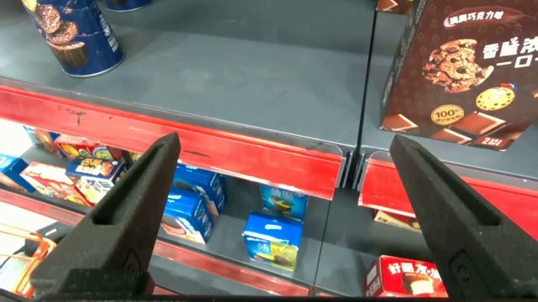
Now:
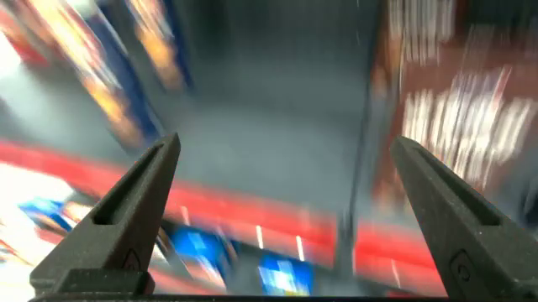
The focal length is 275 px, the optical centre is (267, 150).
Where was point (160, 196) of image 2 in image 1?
on the gripper
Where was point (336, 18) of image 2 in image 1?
out of view
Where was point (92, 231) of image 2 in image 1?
on the gripper
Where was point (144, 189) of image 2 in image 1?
on the gripper
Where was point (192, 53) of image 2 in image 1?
out of view
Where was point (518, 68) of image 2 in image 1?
out of view
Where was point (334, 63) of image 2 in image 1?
out of view
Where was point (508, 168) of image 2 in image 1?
out of view
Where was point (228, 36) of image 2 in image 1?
out of view
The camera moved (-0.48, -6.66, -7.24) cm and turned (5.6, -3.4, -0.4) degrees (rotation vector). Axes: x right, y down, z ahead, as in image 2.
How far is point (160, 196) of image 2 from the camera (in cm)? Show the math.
Same point in image 1: it moves with the camera, so can't triangulate
Depth ≈ 9.8 cm
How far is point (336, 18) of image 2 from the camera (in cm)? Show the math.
Same point in image 1: out of view, so can't triangulate
Depth ≈ 43.1 cm
